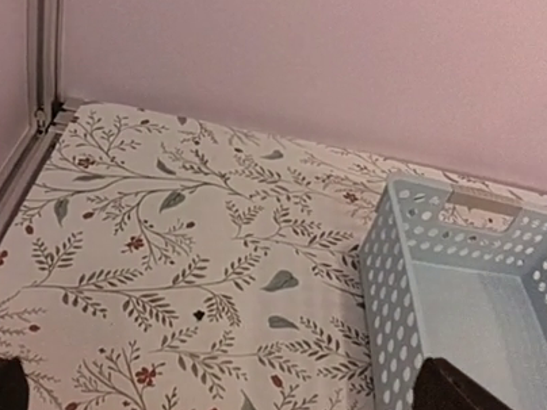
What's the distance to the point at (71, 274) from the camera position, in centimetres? about 31.0 cm
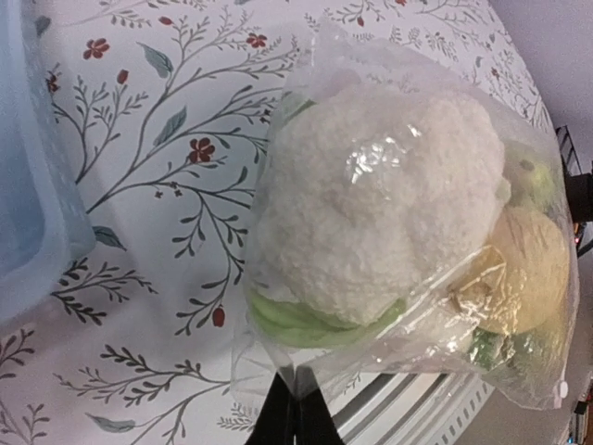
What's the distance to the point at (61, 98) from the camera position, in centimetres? about 13.7 cm
